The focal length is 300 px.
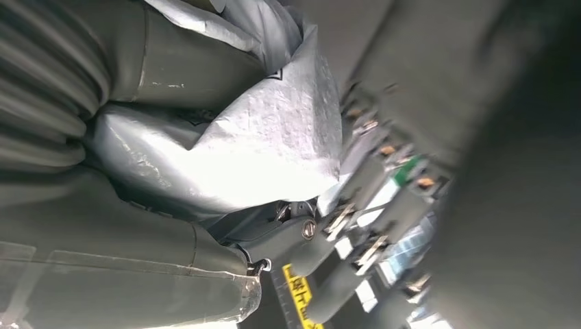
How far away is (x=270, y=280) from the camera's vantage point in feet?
1.038

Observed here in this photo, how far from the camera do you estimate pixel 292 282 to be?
1.048ft

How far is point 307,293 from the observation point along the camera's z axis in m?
0.317
